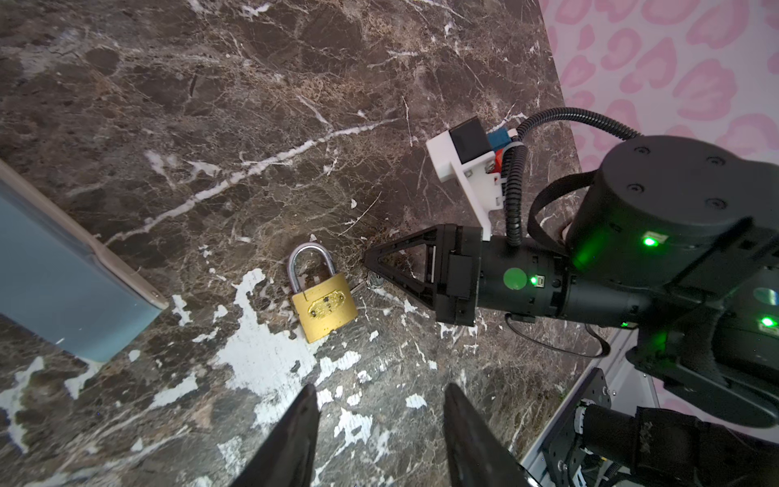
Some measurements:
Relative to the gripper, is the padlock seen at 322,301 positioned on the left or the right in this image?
left
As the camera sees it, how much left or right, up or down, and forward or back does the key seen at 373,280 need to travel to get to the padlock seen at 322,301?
4.0 cm left, then 1.0 cm down, then 4.7 cm back
